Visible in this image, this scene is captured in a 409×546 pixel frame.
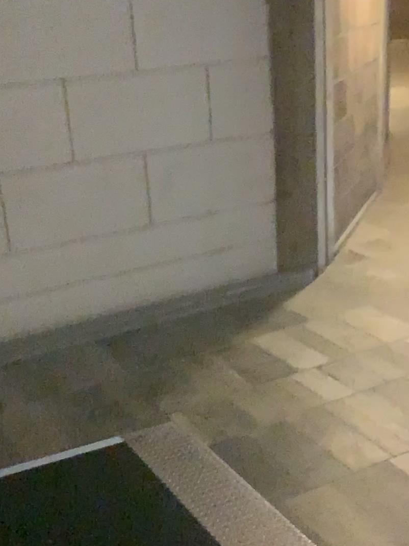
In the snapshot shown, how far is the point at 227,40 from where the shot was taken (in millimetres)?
4285

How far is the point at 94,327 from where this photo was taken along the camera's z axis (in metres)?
4.21

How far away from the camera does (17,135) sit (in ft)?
12.7

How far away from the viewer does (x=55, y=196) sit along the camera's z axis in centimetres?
405

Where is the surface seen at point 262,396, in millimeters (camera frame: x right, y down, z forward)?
(242, 514, 3379)

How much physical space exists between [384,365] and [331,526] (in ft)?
3.87

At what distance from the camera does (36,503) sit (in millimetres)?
2687

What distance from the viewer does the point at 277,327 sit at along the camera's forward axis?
406 centimetres

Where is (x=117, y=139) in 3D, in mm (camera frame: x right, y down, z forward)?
(-443, -675, 4126)

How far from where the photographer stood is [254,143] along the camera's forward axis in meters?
4.52

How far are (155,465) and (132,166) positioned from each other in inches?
71.3

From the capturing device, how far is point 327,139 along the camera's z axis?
4.79m

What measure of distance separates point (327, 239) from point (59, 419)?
2250 mm

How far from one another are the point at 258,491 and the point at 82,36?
2.34 meters

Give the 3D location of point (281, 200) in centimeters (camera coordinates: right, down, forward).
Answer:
(45, -42, 469)

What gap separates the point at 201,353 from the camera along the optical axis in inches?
150
